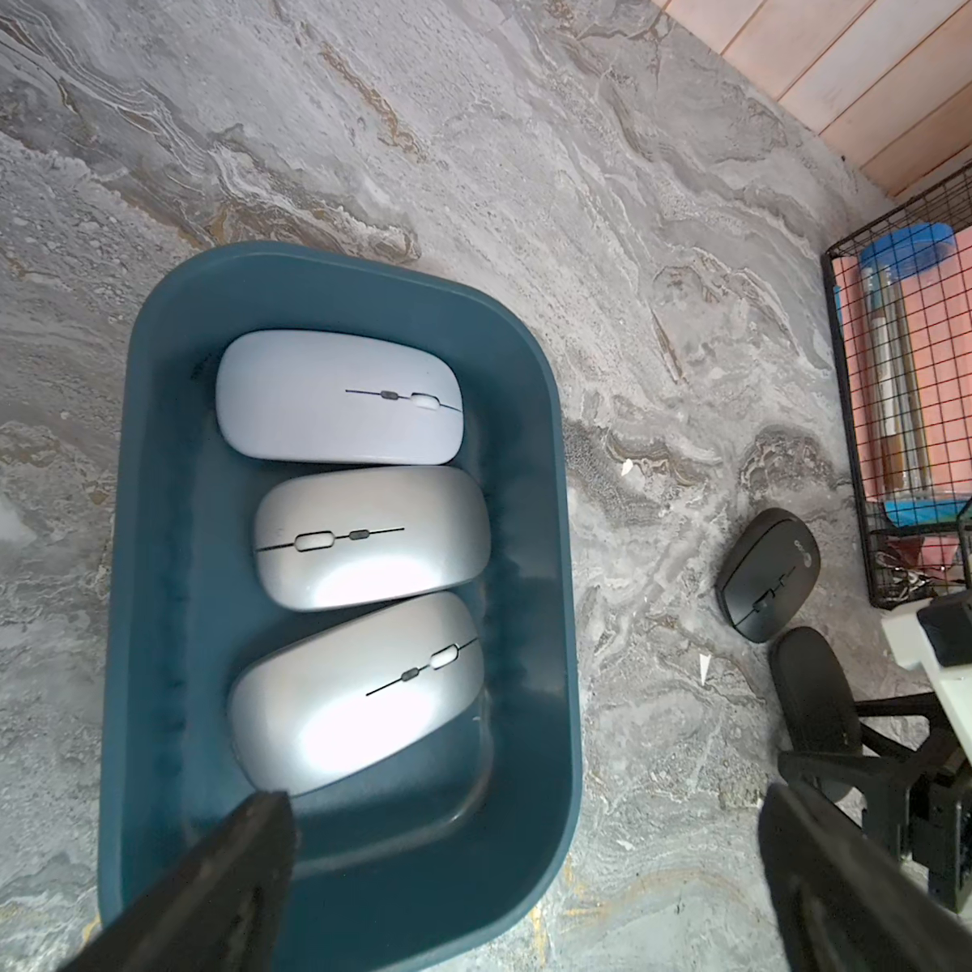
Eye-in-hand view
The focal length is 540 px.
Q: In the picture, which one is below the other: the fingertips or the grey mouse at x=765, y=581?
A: The fingertips
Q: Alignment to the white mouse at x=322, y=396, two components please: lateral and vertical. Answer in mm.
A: Left: 91 mm, up: 16 mm
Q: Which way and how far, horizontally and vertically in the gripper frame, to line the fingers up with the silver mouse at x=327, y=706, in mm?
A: Left: 82 mm, down: 85 mm
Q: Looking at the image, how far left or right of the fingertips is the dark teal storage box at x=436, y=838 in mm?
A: Left: 42 mm
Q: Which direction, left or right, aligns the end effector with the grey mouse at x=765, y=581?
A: Right
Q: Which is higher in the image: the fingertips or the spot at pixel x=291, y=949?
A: The fingertips
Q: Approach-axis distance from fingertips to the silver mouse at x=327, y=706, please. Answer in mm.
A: Approximately 101 mm
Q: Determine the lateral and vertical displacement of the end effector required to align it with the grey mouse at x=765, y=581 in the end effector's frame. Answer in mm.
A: Right: 157 mm, down: 121 mm
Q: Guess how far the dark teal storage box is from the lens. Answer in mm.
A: Approximately 255 mm
